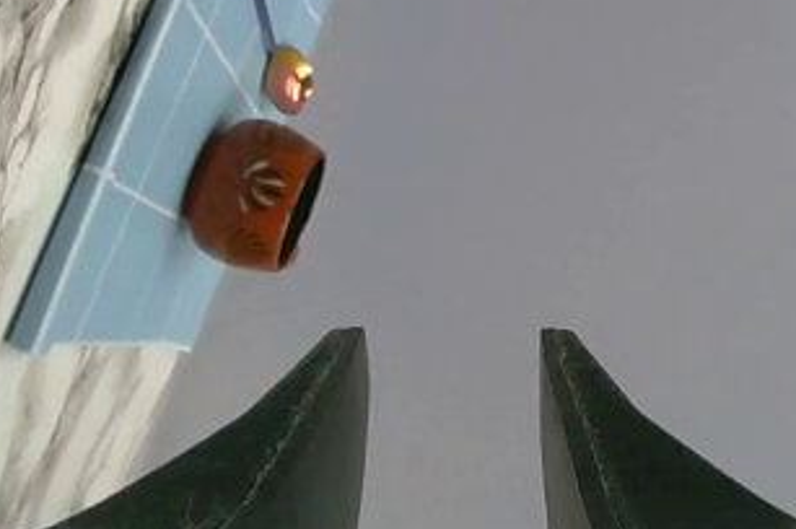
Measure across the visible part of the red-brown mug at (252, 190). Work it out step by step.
Physical size ≈ 8.0 cm
Endpoints: (228, 265), (275, 125)
Size in pixels = sqrt((275 - 228)^2 + (265 - 125)^2) = 148 px
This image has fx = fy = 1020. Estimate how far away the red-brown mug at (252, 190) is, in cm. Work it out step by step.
Depth = focal length * physical size / size in pixels = 1020 * 8.0 / 148 = 55.1 cm
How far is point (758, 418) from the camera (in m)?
0.724
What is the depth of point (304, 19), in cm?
67.0
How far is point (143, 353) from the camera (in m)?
0.588
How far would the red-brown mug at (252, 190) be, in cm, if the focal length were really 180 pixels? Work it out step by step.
Depth = focal length * physical size / size in pixels = 180 * 8.0 / 148 = 9.7 cm
